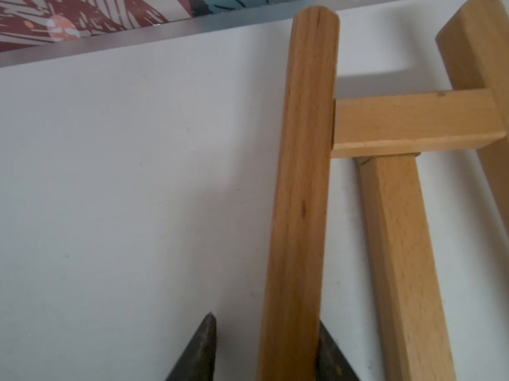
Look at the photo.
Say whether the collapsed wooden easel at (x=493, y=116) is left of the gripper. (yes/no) no
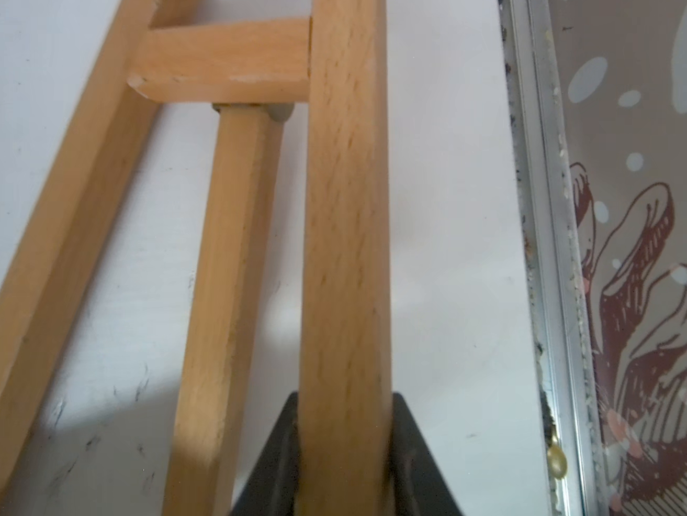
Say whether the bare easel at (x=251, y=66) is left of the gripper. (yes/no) yes
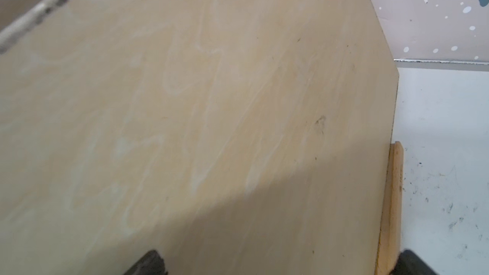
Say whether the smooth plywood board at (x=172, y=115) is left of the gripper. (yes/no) yes
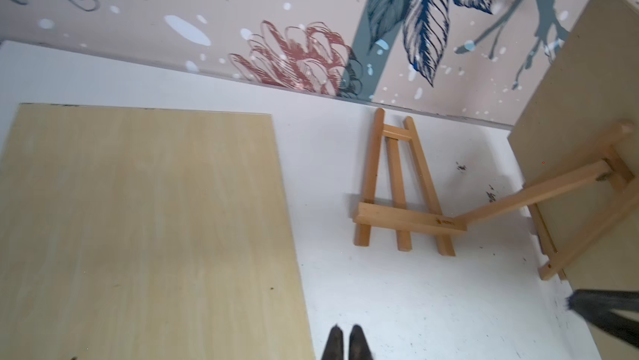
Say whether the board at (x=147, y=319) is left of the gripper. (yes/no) yes
